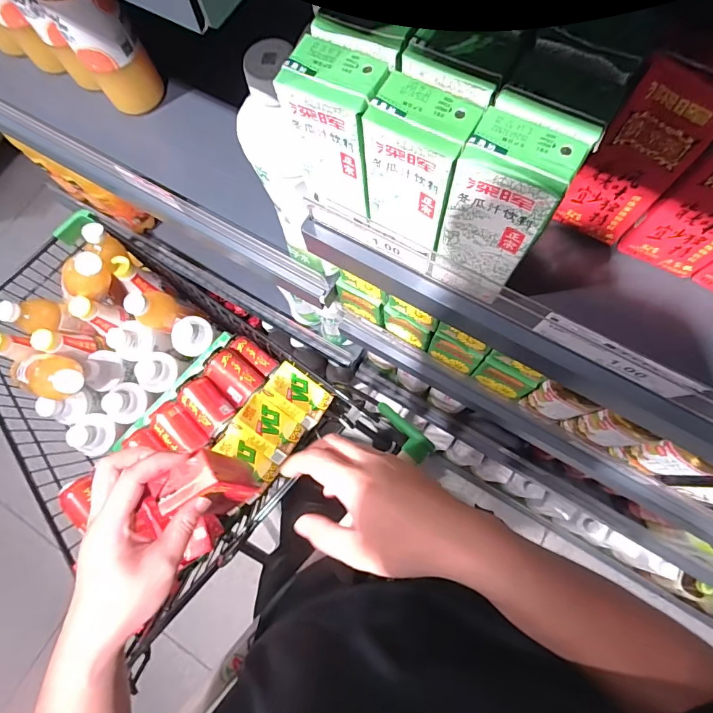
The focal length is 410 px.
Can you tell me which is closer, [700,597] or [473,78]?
[473,78]

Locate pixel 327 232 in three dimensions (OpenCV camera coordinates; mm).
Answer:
(-25, -105, 352)

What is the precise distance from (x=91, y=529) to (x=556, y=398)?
454mm

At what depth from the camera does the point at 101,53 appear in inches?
21.11

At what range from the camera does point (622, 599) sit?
298mm

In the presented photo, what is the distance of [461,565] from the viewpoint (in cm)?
29.3

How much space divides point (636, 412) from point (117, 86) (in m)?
0.732

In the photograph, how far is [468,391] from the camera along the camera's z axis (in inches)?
22.53

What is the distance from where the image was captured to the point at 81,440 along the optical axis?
792 millimetres

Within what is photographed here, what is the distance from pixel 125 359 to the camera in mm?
853

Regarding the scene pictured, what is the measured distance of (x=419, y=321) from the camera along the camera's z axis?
19.32 inches

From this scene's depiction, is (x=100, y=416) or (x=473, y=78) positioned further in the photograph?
(x=100, y=416)

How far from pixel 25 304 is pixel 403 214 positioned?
0.913 metres

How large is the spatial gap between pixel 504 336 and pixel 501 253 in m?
0.084

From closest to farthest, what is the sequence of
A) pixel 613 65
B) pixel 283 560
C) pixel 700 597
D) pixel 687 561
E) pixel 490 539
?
pixel 613 65 < pixel 490 539 < pixel 283 560 < pixel 687 561 < pixel 700 597

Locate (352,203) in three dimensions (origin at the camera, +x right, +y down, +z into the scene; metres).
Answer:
(-0.003, -0.113, 0.306)

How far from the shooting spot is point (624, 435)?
444 millimetres

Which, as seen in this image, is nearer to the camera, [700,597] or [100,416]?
[100,416]

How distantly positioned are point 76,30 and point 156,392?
60.5 centimetres

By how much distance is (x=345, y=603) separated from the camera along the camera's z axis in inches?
13.25

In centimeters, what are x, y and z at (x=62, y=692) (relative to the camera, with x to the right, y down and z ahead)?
(-21.3, 24.3, 30.0)

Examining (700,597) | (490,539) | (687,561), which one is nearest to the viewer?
(490,539)

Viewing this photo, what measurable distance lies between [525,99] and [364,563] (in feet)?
1.018
